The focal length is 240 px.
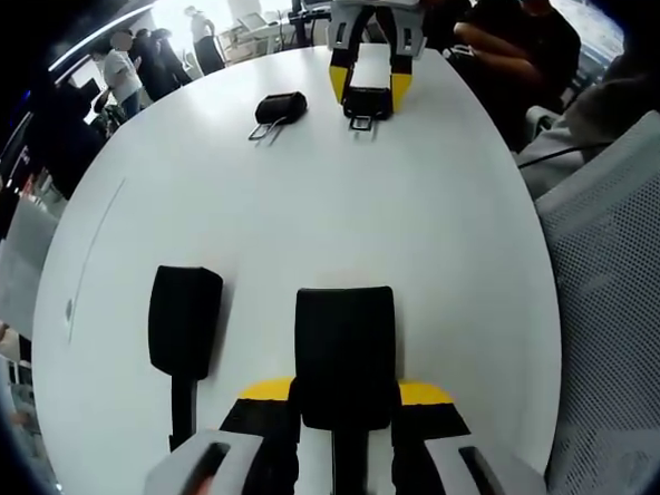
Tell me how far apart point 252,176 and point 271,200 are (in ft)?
0.129

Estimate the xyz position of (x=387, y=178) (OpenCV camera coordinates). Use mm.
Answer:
(45, -55, 179)

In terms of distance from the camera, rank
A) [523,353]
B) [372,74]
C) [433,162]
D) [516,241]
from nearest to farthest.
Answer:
[523,353] → [516,241] → [433,162] → [372,74]

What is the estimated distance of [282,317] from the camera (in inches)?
5.53

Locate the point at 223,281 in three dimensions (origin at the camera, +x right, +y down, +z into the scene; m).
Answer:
(-0.077, 0.023, 0.157)

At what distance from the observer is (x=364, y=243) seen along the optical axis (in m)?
0.156

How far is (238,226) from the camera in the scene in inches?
6.96

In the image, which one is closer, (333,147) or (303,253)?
(303,253)

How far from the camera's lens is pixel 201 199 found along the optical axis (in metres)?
0.200

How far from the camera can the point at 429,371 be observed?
11.4 cm

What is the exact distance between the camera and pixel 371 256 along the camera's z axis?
151 millimetres

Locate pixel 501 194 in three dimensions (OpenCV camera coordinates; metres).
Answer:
(0.146, -0.049, 0.162)

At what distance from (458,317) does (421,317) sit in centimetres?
2.4

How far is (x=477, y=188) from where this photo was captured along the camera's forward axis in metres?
0.167

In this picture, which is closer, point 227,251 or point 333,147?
point 227,251

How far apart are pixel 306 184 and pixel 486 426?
219 millimetres

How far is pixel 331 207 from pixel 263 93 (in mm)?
259

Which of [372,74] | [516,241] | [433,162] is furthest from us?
[372,74]

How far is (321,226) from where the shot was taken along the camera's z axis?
16.6 centimetres

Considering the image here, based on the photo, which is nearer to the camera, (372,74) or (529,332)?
(529,332)

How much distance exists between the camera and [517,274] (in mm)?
130

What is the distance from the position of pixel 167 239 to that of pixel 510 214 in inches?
11.91

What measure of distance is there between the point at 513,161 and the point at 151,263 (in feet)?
1.224
